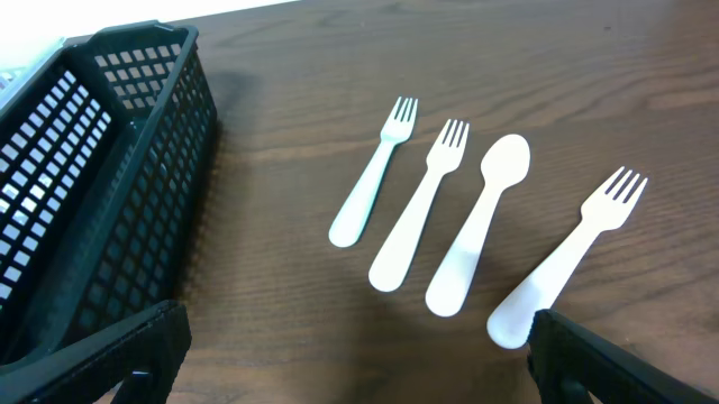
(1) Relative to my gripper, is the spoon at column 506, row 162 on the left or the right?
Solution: Right
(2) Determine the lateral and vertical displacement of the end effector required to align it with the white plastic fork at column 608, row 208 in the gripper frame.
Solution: Right: 0.173 metres and down: 0.037 metres
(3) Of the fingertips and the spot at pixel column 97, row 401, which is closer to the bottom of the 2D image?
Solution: The spot at pixel column 97, row 401
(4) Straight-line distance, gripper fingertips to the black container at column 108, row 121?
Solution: 0.372 metres
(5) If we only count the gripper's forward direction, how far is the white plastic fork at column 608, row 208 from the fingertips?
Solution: 0.154 metres
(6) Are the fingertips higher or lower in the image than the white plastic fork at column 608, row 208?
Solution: Lower
